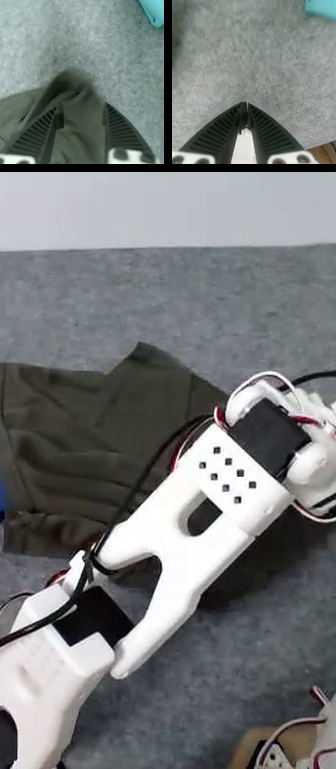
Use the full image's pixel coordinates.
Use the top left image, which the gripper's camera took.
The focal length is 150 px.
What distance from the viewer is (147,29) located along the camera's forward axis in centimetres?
25.0

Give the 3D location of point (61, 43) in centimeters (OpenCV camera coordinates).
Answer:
(-3.5, -6.5, 26.1)

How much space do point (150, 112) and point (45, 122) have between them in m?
0.18

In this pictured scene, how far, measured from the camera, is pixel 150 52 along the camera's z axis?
24.5cm

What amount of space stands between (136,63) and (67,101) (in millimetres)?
121

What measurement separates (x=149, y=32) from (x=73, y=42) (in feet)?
0.39

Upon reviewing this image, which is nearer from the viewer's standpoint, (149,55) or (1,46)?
(149,55)

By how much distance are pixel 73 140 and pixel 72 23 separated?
0.19 m

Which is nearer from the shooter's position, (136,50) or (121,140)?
(121,140)

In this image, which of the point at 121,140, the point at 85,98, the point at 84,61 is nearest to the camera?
the point at 121,140

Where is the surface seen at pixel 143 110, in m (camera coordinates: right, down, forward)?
(0.091, 0.043, 0.235)

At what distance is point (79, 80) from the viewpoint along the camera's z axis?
0.24 meters

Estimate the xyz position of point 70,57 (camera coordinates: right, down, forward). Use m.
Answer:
(-0.018, -0.041, 0.256)

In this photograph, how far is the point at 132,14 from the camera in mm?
256

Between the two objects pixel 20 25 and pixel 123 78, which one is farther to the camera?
pixel 20 25

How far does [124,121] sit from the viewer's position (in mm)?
107

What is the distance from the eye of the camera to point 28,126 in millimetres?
99

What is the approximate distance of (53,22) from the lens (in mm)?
268

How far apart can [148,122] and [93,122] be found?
81 mm

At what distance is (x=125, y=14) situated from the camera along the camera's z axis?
25.7 cm

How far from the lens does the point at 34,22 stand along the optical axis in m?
0.27

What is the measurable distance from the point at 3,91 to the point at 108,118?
216 mm

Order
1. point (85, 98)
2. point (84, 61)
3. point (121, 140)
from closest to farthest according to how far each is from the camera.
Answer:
point (121, 140)
point (85, 98)
point (84, 61)
